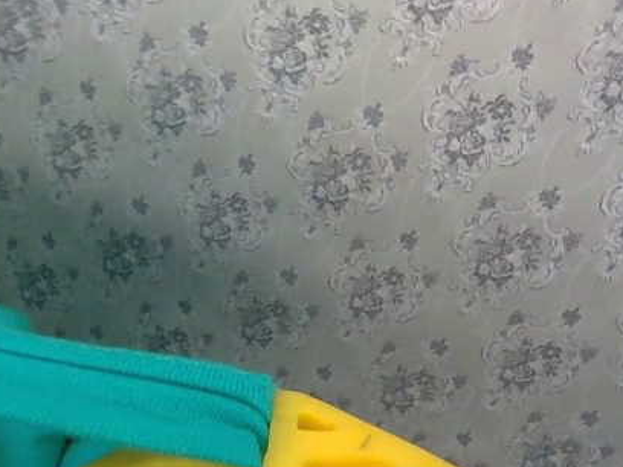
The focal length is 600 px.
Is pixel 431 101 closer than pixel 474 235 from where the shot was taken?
Yes

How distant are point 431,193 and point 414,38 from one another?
0.095 meters

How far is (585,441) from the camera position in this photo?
1.482 feet

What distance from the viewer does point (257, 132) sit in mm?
375

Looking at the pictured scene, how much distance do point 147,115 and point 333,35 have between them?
131 millimetres

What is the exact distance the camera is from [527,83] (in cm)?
34.0

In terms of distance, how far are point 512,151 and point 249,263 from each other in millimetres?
185

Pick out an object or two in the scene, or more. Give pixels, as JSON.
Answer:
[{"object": "hem", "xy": [35, 371]}]

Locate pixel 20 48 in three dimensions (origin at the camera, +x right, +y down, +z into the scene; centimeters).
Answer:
(-19.1, -12.2, 36.8)

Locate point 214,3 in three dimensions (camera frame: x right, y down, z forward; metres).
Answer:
(-0.057, -0.135, 0.340)

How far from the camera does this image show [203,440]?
0.244ft

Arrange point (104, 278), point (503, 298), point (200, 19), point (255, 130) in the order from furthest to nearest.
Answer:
point (104, 278) → point (503, 298) → point (255, 130) → point (200, 19)

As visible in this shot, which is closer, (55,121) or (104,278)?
(55,121)

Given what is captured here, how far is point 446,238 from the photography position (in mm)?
392

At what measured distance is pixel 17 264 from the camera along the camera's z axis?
0.452m

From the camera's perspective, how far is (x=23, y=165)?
409 millimetres

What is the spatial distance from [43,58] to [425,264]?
0.935 feet

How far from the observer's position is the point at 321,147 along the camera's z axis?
37.4cm
